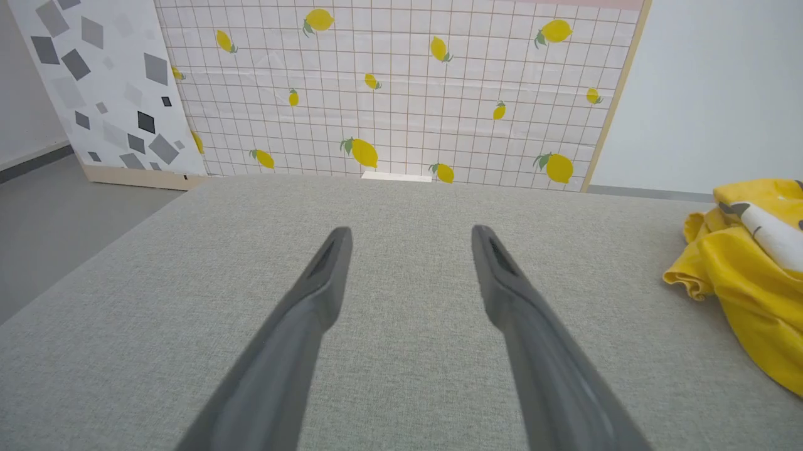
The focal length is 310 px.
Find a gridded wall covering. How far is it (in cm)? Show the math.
Position in the image: (450, 89)
Edge pixels: (181, 95), (613, 95)
Apparent size = 613 − 181 = 432 px
Actual size ≈ 122.4 cm
Depth = focal length × actual size / apparent size = 310 × 122.4 / 432 = 87.8 cm
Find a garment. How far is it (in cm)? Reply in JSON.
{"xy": [740, 260], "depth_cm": 20.2}
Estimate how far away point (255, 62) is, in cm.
84.1
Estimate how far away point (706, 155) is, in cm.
100.4
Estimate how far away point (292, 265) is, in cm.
27.5
